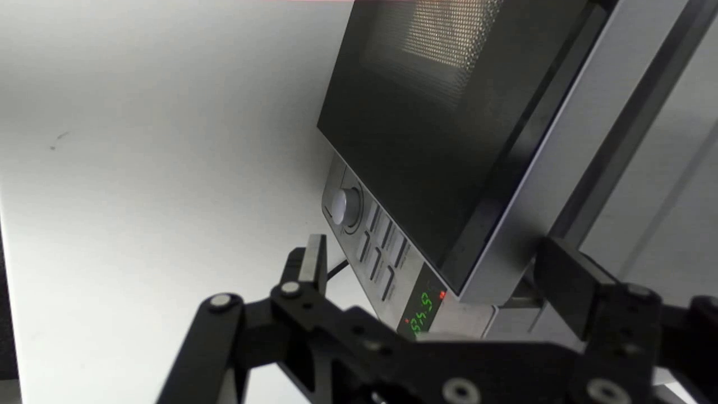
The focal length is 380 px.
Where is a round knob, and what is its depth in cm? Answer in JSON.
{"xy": [345, 203], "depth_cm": 30.6}
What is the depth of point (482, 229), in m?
0.15
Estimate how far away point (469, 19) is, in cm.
18.2
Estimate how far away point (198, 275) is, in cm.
40.2
